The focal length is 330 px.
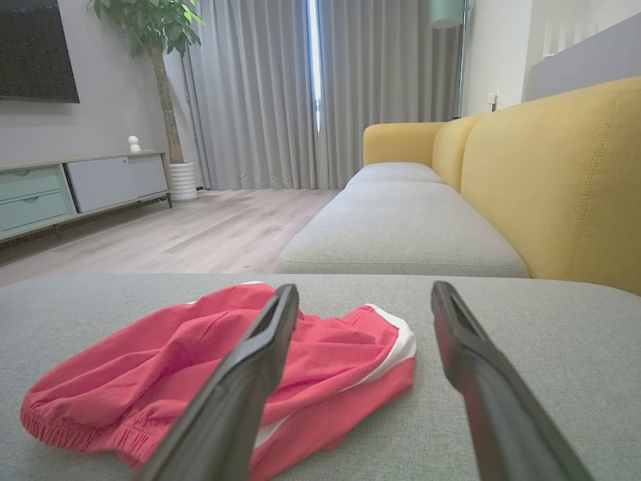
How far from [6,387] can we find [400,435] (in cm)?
35.6

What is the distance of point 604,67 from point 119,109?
336.2 cm

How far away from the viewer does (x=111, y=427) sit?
0.751ft

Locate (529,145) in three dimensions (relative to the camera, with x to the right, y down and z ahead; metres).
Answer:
(0.496, -0.227, 0.745)

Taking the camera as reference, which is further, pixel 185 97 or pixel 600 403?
pixel 185 97

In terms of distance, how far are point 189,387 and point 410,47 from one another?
3806 mm

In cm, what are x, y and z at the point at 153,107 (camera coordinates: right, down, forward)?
(-158.0, -126.8, 343.2)

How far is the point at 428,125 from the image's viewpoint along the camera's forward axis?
268.7 cm

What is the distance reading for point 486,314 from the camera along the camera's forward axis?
0.36m

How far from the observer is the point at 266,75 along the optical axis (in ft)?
12.09

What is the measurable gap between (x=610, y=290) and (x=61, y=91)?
316.8 centimetres

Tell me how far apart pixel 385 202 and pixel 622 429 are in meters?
0.93

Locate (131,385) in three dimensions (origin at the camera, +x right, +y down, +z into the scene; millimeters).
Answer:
(-135, 104, 242)

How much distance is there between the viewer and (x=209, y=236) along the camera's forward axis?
2203 millimetres

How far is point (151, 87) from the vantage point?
3.41 m

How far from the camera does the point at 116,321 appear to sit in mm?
407

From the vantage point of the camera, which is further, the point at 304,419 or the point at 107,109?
the point at 107,109

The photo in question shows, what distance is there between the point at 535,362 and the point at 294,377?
22.4cm

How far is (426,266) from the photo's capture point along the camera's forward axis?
25.78 inches

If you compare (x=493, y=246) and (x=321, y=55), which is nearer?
(x=493, y=246)

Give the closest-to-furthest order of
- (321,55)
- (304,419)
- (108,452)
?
(304,419) < (108,452) < (321,55)

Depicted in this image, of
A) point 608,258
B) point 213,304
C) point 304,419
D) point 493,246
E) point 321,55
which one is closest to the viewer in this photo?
point 304,419

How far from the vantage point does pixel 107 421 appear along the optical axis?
228mm
